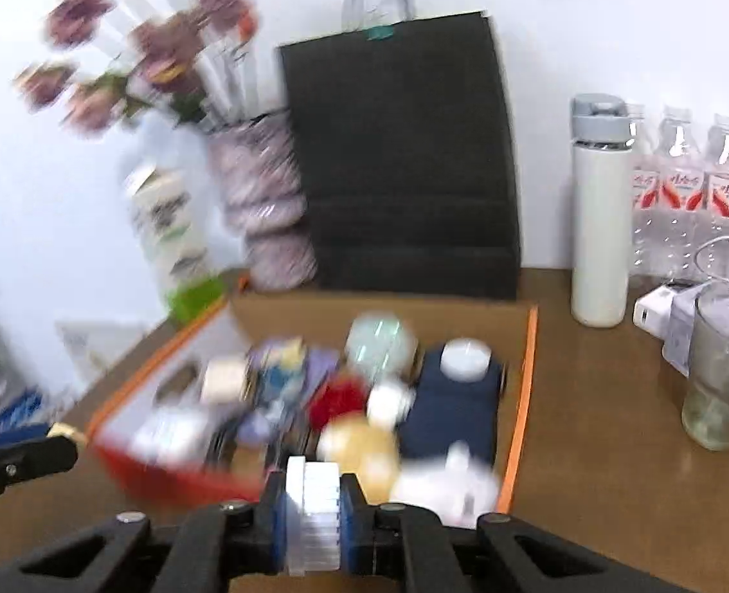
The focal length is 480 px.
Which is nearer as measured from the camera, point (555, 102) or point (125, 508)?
point (125, 508)

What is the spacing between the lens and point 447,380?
37.7 cm

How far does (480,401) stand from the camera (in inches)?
13.98

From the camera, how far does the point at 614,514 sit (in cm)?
27.6

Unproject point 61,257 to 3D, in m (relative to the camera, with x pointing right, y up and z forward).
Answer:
(-0.752, 0.124, 1.029)

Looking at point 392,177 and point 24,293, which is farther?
point 24,293

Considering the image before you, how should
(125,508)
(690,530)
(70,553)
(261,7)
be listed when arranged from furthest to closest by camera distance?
(261,7)
(125,508)
(690,530)
(70,553)

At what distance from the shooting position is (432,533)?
7.9 centimetres

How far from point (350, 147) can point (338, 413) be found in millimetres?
307

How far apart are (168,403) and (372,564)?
0.368 m

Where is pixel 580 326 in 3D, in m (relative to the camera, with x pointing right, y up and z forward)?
(0.232, -0.025, 0.476)

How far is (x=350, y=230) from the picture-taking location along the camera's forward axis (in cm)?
57.9

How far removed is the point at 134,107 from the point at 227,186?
0.166 metres

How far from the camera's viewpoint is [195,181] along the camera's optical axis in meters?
0.766

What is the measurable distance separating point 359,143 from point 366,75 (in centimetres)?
8.0

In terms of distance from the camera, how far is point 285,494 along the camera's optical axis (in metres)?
0.113

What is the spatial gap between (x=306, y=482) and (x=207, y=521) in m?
0.043

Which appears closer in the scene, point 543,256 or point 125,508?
point 125,508

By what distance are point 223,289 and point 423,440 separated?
1.376ft

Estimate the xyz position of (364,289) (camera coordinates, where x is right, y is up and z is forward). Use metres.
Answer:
(0.000, 0.009, 0.605)

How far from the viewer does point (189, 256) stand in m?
0.604

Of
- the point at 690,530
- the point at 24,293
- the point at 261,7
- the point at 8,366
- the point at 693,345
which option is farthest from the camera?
the point at 8,366

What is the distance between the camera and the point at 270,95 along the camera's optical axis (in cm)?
59.6
